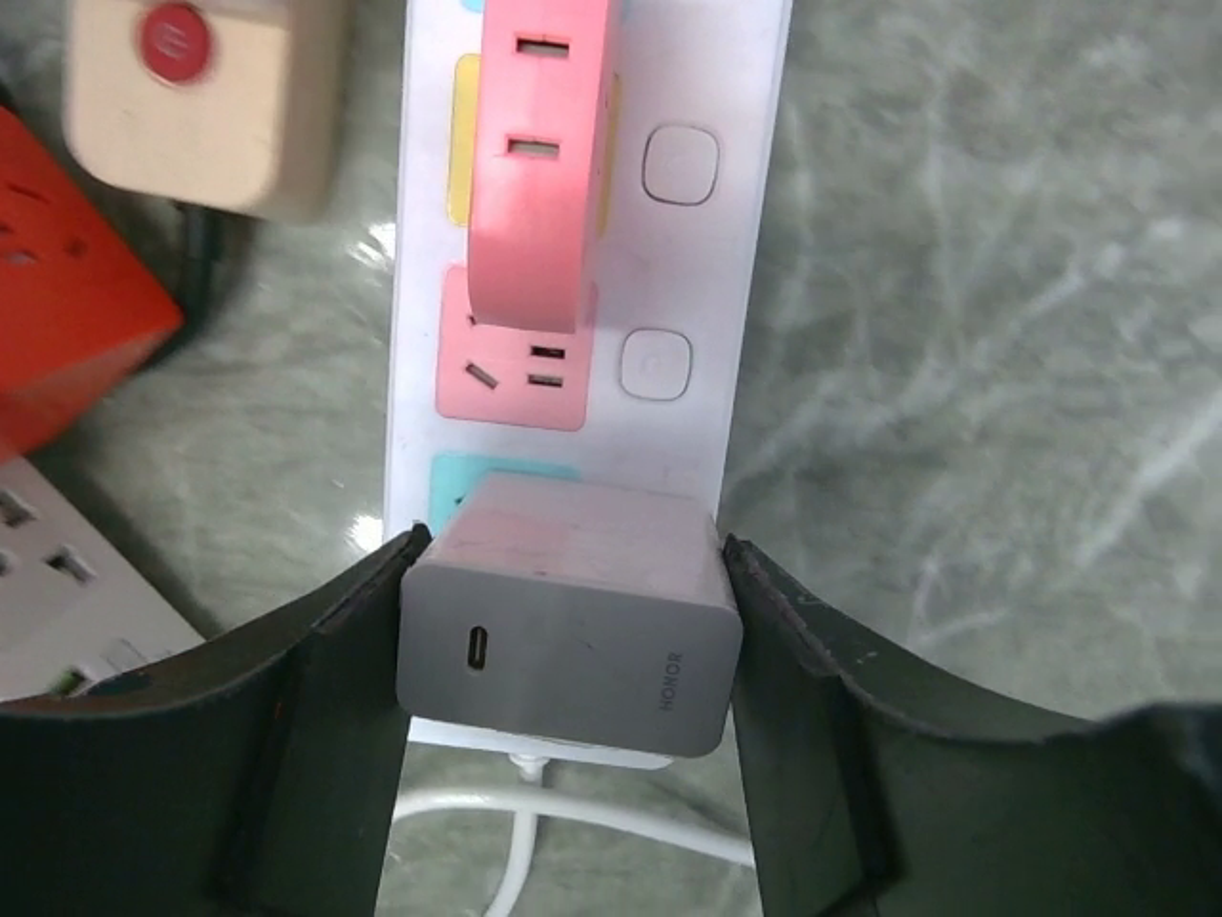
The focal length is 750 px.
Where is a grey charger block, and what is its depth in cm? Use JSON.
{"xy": [566, 621], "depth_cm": 11.4}
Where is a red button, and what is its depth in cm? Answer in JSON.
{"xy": [176, 42], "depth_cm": 15.2}
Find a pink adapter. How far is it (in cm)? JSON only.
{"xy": [541, 172], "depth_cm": 11.9}
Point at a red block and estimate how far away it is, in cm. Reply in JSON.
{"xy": [67, 287], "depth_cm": 15.5}
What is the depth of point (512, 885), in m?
0.23
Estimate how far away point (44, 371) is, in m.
0.14
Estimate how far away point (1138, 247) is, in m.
0.18
